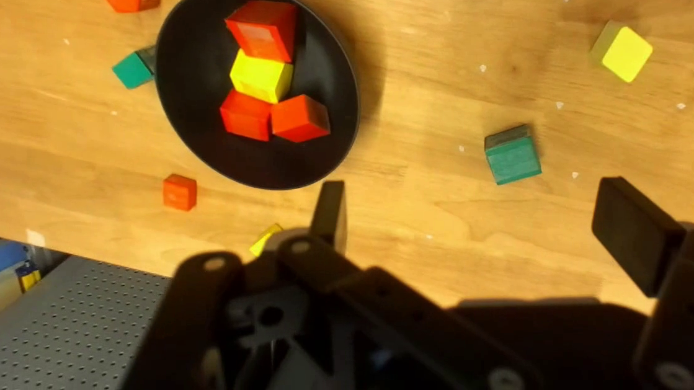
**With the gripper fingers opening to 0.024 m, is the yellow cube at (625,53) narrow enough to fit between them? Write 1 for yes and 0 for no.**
0

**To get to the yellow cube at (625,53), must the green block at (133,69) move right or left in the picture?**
right

